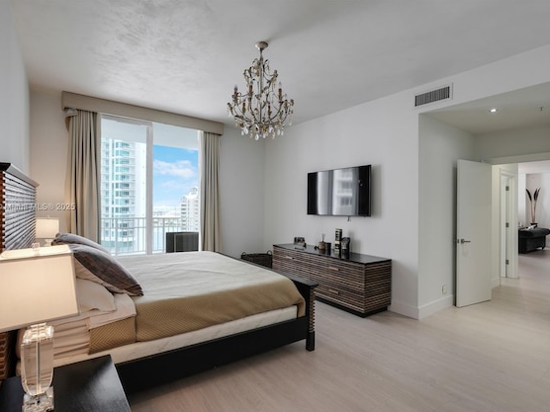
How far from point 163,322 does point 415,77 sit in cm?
363

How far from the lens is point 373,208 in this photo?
13.9ft

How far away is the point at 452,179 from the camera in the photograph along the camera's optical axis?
430 cm

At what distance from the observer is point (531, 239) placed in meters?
9.02

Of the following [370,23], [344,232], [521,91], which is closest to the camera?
[370,23]

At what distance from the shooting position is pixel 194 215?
225 inches

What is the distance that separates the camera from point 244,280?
2696 millimetres

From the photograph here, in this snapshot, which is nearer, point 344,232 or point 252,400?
point 252,400

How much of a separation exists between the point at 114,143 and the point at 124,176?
538 mm

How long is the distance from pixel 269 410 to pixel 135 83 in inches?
148

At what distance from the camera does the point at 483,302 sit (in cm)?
441

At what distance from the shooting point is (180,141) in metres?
5.81

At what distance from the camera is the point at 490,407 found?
6.85 ft

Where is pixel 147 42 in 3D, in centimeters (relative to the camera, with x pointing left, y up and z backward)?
(118, 151, -273)

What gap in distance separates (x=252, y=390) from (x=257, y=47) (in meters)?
2.92

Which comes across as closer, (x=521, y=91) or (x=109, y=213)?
(x=521, y=91)

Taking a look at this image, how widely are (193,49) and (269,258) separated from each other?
156 inches

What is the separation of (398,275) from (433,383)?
5.51 ft

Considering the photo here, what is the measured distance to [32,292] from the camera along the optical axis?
0.97m

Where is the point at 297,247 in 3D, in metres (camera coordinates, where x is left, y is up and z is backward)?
(-0.36, -0.69, -4.93)

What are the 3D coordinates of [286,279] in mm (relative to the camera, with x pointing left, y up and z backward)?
(-102, -685, -2789)

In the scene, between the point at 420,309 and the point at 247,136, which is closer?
the point at 420,309

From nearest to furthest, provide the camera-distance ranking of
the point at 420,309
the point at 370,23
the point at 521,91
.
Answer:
the point at 370,23 < the point at 521,91 < the point at 420,309
